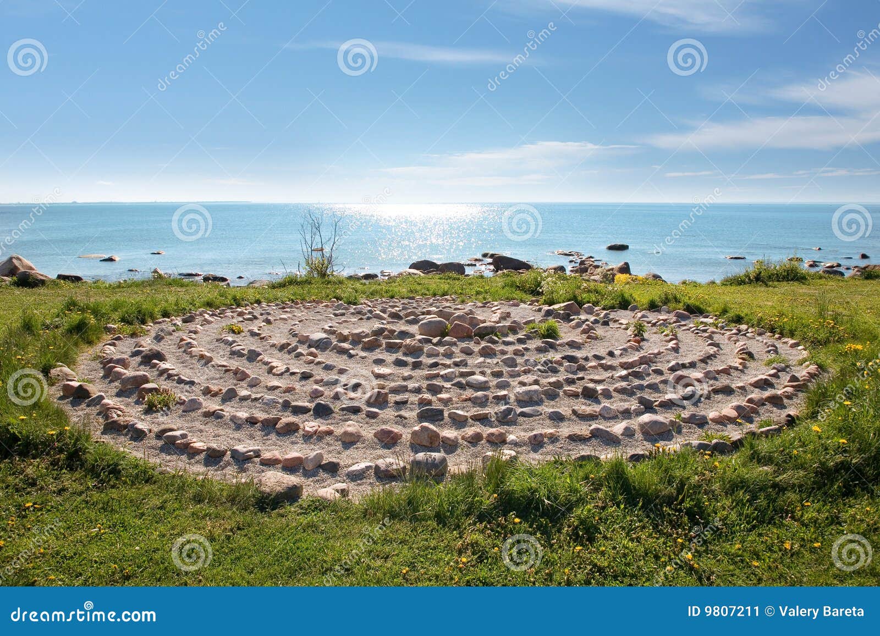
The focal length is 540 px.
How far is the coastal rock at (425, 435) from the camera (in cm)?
621.1
